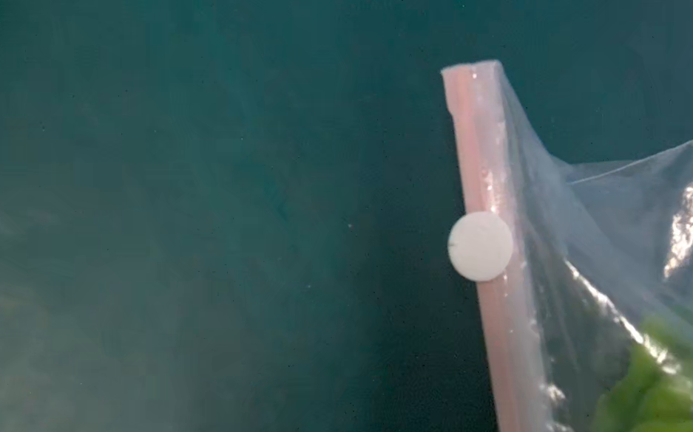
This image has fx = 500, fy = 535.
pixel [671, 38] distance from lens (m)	0.21
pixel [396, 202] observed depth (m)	0.16
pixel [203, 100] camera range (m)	0.15
